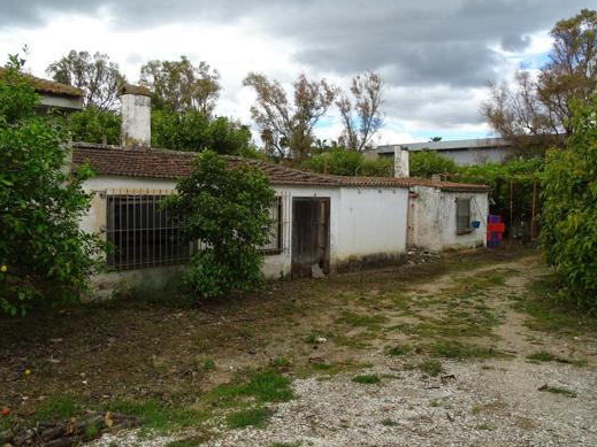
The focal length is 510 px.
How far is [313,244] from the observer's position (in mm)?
12765

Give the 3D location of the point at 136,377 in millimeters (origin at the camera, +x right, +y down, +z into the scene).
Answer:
(-1779, 1691, 5460)

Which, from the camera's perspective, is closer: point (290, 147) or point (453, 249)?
point (453, 249)

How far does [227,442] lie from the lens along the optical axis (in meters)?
3.99

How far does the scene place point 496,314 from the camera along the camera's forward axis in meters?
9.02

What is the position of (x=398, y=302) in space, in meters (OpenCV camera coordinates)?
(1.93, 1.54, 9.89)

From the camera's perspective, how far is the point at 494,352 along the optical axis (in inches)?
264

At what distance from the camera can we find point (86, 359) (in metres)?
5.95

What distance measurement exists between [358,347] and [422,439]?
275cm

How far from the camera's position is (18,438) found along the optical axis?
3.93 meters

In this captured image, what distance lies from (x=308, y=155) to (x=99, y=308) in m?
32.1

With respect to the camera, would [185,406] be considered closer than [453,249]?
Yes

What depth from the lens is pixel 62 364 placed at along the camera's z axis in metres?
5.72

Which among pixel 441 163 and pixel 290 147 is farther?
pixel 290 147

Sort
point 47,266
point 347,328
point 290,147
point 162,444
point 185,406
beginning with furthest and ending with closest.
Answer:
point 290,147, point 347,328, point 47,266, point 185,406, point 162,444

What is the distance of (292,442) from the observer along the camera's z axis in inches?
157

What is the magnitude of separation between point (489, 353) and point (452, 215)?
11.3m

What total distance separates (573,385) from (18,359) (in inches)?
244

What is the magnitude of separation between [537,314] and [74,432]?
7.79m

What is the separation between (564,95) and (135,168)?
30.6 metres

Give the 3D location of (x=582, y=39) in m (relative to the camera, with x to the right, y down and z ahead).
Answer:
(17.75, -11.52, 32.67)

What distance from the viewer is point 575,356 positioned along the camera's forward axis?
6.59 m

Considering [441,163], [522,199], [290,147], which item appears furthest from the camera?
[290,147]
